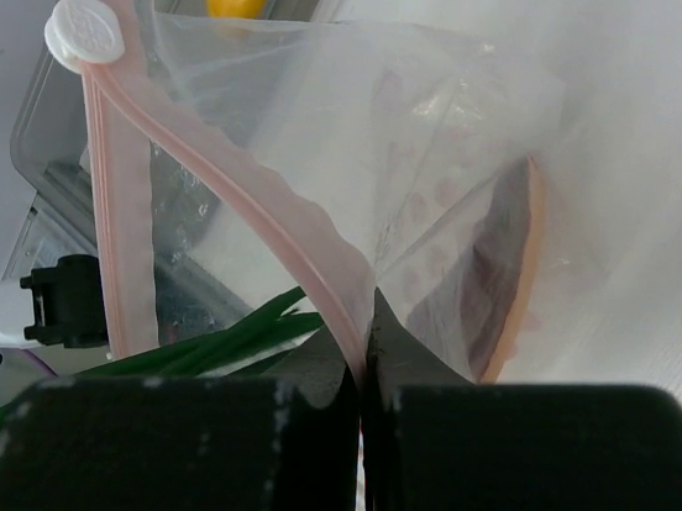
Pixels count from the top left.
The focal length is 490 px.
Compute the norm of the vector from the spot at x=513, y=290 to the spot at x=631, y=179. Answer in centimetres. 12.7
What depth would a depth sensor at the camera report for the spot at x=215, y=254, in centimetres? 56.7
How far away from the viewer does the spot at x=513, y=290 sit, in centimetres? 40.0
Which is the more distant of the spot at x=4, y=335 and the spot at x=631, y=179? spot at x=4, y=335
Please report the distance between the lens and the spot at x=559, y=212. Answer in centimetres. 39.0
